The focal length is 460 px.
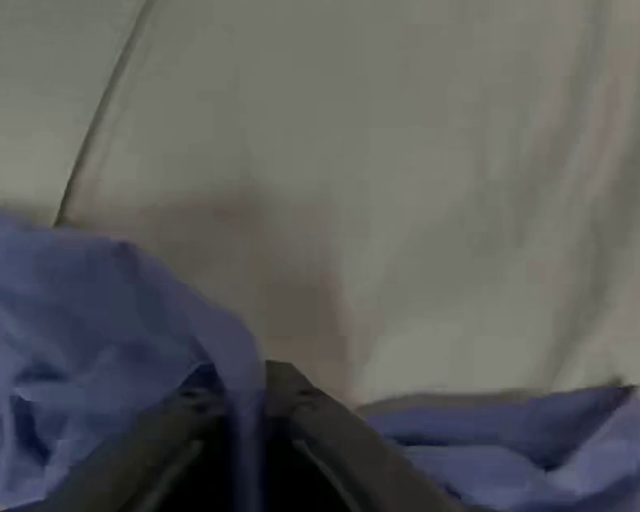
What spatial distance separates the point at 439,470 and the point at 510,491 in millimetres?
26

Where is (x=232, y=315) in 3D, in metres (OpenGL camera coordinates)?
(-0.030, -0.022, -0.162)

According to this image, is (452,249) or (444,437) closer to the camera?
(444,437)

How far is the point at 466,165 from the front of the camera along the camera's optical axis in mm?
176

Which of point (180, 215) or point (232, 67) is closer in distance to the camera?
point (180, 215)

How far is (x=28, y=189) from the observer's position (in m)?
0.186

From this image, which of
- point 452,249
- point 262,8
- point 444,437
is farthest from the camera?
point 262,8

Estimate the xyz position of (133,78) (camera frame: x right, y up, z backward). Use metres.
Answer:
(-0.091, 0.087, -0.203)

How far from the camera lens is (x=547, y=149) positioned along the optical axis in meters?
0.175

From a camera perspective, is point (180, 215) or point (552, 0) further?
point (552, 0)

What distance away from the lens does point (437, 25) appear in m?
0.200

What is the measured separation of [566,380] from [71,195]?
0.697ft

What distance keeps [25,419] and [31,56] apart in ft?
0.676

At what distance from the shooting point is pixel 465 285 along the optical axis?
161mm

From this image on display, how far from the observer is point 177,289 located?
0.541 ft

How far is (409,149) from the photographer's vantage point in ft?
0.589

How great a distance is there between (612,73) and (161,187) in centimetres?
21.7

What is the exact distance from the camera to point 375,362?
0.155 metres

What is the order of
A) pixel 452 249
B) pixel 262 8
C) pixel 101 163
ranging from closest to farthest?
pixel 452 249 → pixel 101 163 → pixel 262 8

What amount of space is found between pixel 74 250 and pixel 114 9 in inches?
6.17

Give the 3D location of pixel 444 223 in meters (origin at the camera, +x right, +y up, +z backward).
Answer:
(0.046, 0.011, -0.169)

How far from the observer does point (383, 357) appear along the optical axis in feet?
0.509

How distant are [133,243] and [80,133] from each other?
7.1 cm
